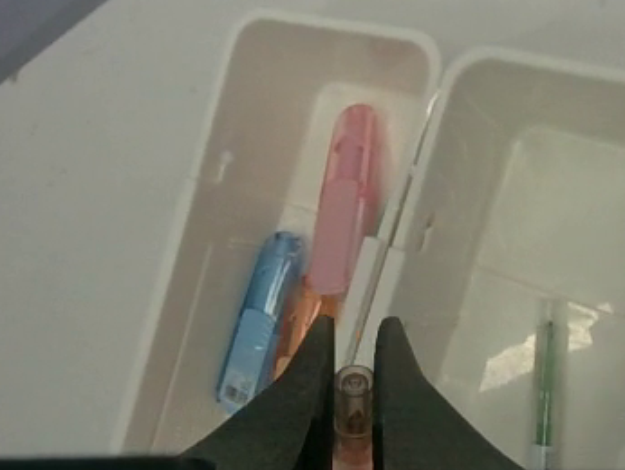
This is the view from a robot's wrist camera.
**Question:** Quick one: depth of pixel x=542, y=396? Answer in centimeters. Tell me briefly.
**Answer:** In camera coordinates, pixel x=542, y=396 has a depth of 25.5 centimeters.

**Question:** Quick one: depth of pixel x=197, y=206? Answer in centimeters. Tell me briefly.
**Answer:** In camera coordinates, pixel x=197, y=206 has a depth of 29.1 centimeters.

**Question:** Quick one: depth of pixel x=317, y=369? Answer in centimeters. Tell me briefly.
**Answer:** In camera coordinates, pixel x=317, y=369 has a depth of 11.3 centimeters.

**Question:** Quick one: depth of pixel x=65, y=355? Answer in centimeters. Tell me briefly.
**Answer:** In camera coordinates, pixel x=65, y=355 has a depth of 41.4 centimeters.

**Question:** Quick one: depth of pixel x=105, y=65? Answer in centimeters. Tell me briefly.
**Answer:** In camera coordinates, pixel x=105, y=65 has a depth of 42.1 centimeters.

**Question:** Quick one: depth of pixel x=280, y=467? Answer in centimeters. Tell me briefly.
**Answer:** In camera coordinates, pixel x=280, y=467 has a depth of 7.5 centimeters.

